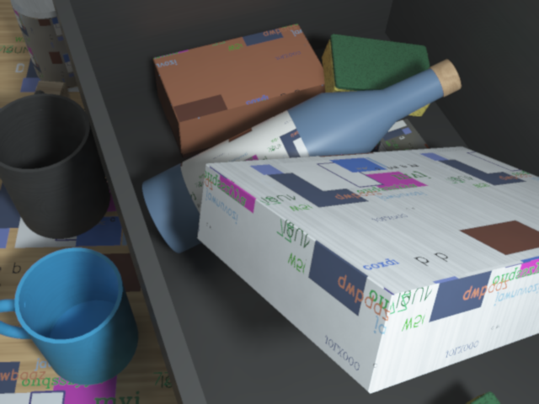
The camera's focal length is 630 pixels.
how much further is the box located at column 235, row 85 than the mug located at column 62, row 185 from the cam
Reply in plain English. The box located at column 235, row 85 is farther by 10.1 centimetres.
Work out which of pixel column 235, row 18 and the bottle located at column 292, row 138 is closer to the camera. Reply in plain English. The bottle located at column 292, row 138 is closer to the camera.
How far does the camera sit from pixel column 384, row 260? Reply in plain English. It's about 33.9 centimetres away.
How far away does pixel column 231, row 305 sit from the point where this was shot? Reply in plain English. That's 59.1 centimetres.
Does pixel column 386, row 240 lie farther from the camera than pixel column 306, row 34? no
